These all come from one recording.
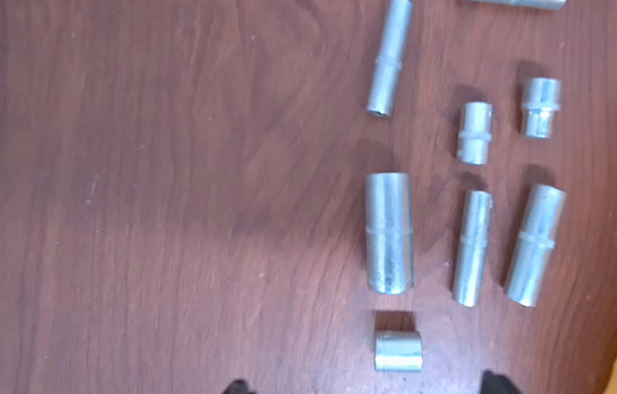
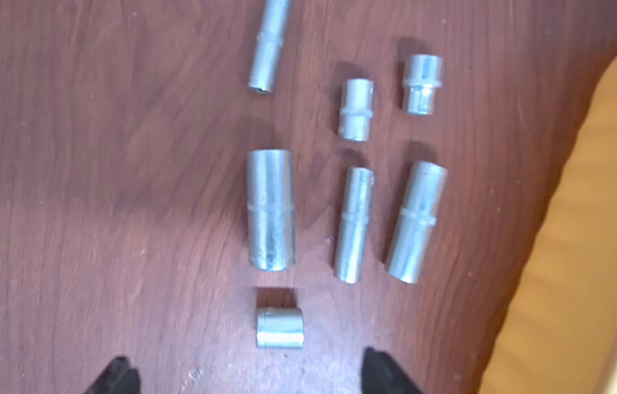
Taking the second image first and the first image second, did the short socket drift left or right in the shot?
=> right
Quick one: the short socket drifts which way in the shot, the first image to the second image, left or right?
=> left
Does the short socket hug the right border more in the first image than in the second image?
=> yes
